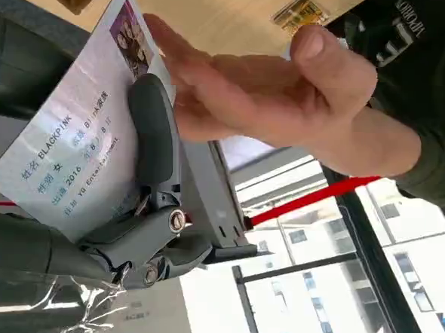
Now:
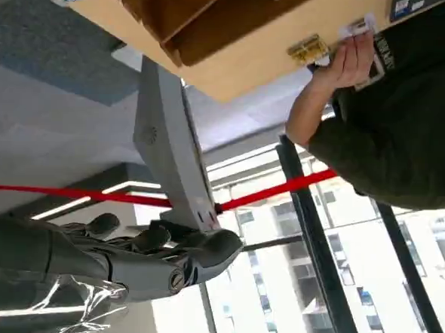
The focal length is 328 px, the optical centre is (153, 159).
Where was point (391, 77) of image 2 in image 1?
[423, 47]
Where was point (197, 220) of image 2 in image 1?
[217, 235]
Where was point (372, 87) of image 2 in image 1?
[400, 61]
